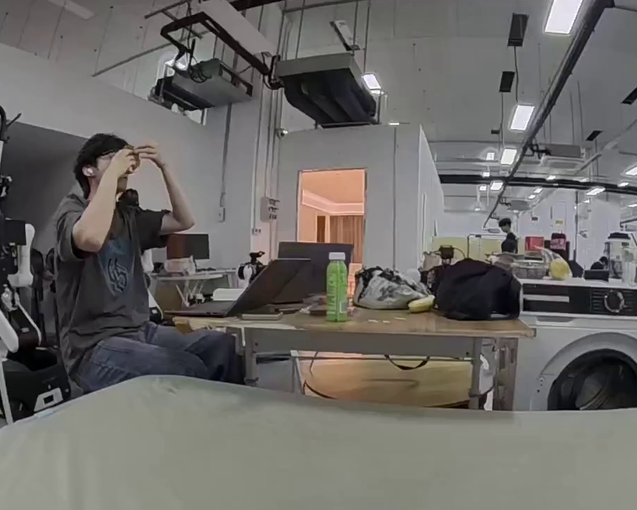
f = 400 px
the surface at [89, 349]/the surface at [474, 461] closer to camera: surface at [474, 461]
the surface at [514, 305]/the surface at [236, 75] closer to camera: surface at [514, 305]
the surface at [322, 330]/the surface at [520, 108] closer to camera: surface at [322, 330]
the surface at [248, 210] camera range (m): 6.05
